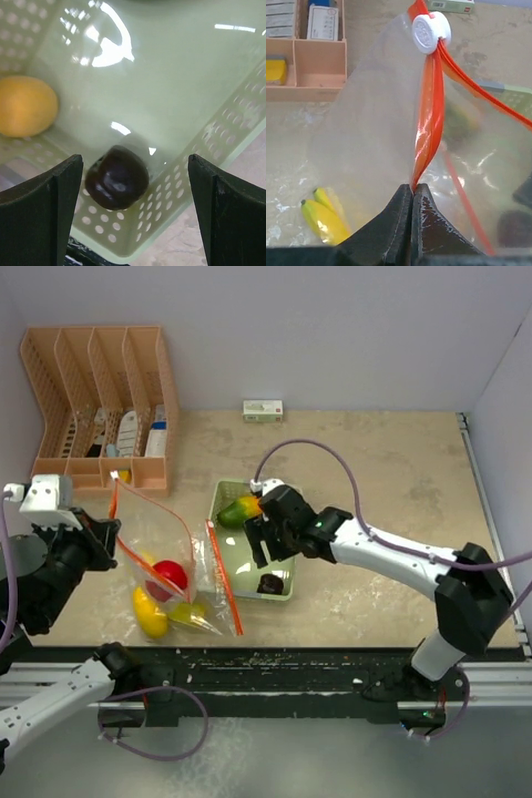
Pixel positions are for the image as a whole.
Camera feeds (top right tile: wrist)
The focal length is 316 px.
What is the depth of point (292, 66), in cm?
54.0
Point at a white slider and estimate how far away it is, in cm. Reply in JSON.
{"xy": [431, 29], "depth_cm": 12.2}
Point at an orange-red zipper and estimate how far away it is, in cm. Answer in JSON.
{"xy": [429, 114], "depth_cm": 12.7}
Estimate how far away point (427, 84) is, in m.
0.128
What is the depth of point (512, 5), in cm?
83.3
